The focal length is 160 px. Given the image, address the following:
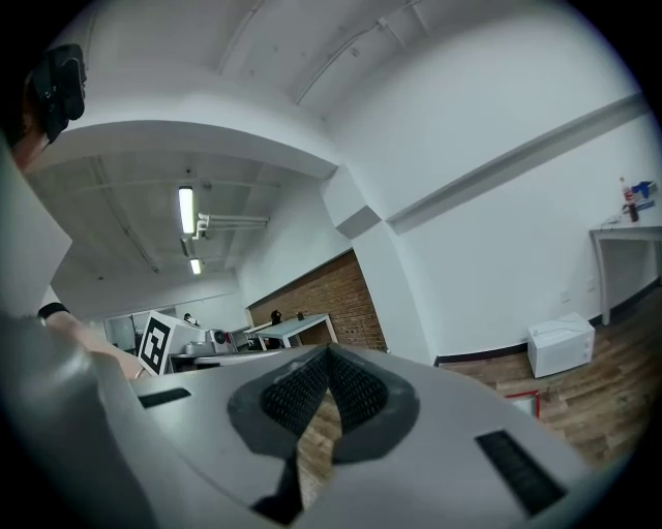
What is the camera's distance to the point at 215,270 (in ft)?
16.520

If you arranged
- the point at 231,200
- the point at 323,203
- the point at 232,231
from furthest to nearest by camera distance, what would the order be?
the point at 232,231 > the point at 231,200 > the point at 323,203

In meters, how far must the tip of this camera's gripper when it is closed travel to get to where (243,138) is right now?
1.277

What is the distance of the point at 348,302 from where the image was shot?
1960mm

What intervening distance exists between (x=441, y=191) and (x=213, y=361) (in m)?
1.495

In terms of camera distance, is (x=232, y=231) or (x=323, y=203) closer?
(x=323, y=203)

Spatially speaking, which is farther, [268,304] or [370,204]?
[268,304]

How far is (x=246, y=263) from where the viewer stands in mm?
4216

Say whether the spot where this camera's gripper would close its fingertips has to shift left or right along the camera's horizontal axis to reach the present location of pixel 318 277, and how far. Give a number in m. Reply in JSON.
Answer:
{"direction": "left", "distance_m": 0.172}

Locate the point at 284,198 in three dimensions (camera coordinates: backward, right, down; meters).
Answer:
(-2.440, -0.758, -1.154)

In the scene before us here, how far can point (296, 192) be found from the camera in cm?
221.5

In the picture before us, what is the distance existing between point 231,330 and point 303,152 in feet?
18.982

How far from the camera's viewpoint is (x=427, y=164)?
97.0 cm

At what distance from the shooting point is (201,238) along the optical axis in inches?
99.48

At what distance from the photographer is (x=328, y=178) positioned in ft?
4.794

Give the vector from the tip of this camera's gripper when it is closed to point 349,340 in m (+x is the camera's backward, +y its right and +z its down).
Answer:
(-1.914, 0.267, 0.952)

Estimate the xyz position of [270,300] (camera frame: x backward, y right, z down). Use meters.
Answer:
(-3.643, -1.461, 0.803)

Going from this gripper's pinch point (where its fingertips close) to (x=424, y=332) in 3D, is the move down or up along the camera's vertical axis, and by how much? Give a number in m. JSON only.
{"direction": "down", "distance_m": 0.492}

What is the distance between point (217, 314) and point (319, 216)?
5.169 metres

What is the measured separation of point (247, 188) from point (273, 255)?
4.444 ft

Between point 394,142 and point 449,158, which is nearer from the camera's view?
point 449,158

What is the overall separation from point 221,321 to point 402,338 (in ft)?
18.661

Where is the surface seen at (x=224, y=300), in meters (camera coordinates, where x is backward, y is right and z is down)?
(-4.948, -3.787, 1.180)

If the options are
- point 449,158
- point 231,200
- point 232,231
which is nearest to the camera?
point 449,158

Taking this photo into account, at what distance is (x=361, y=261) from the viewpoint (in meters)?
1.513

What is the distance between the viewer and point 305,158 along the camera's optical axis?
45.56 inches

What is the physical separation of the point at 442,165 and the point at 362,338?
197.2 centimetres
